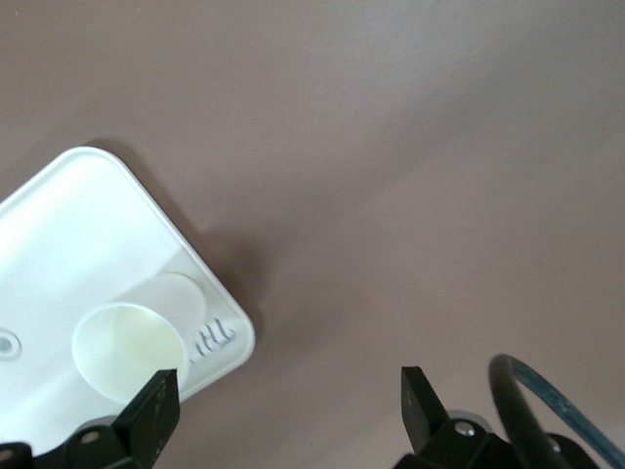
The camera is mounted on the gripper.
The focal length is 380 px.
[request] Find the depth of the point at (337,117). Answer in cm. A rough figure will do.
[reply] 29 cm.
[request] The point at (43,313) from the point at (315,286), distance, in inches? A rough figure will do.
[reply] 10 in.
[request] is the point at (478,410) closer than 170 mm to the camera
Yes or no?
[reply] No.
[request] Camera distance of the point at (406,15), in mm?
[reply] 267 mm.
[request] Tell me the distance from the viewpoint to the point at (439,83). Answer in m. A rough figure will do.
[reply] 0.28 m.
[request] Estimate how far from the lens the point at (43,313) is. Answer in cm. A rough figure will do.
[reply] 33 cm.
